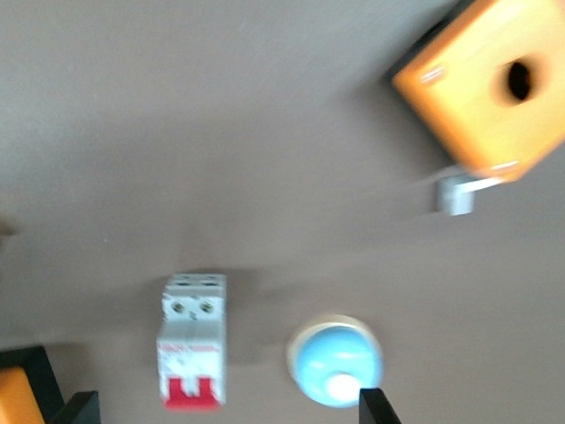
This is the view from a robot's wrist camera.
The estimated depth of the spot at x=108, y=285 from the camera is 29.7 cm.
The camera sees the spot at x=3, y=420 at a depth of 24.7 cm.
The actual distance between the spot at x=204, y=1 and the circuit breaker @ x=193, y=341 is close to 19.4 cm.
